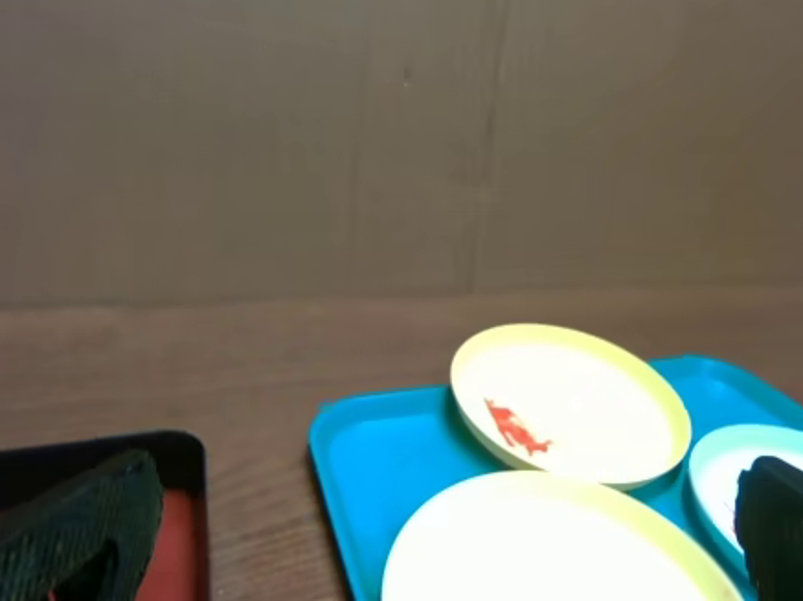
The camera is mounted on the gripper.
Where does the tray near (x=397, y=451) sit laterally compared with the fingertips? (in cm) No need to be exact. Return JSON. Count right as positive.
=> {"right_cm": -4}
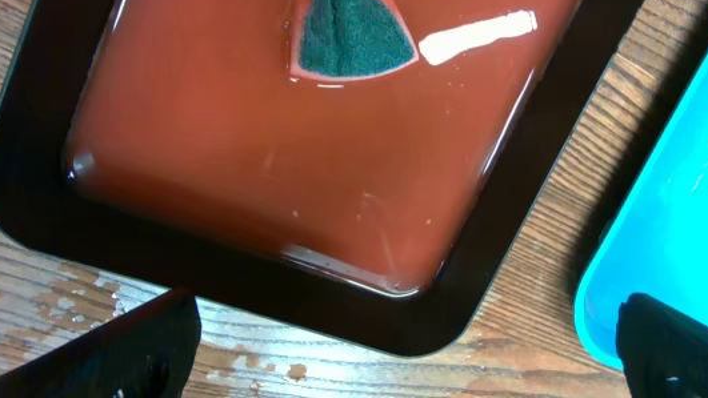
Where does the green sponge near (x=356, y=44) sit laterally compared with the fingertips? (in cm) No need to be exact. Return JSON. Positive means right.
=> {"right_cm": -2}
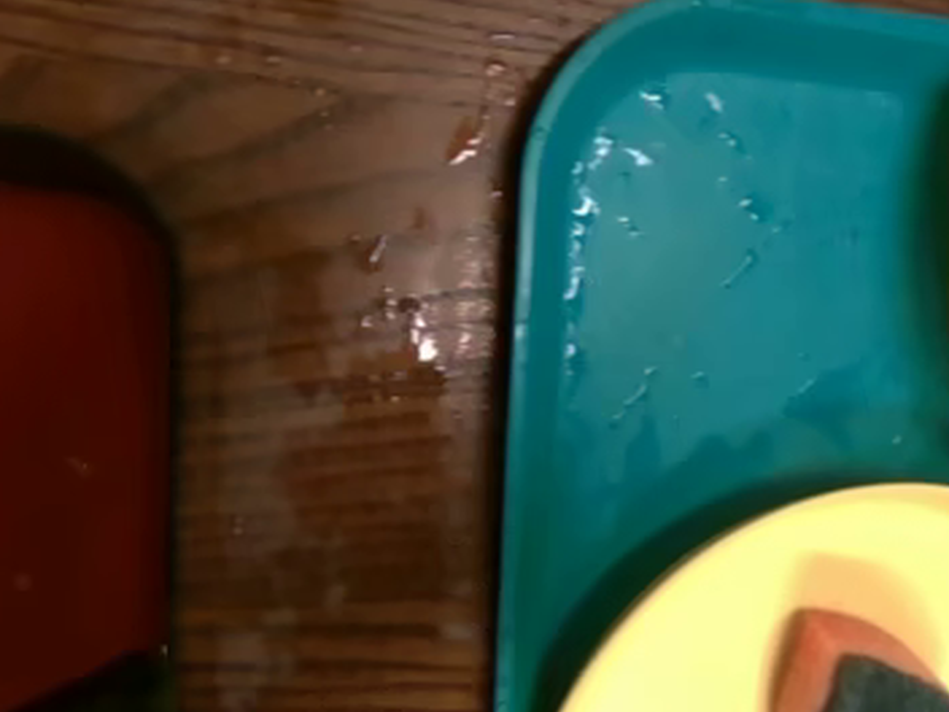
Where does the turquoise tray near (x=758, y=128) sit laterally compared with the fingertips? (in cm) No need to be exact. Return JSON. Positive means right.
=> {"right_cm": 4}
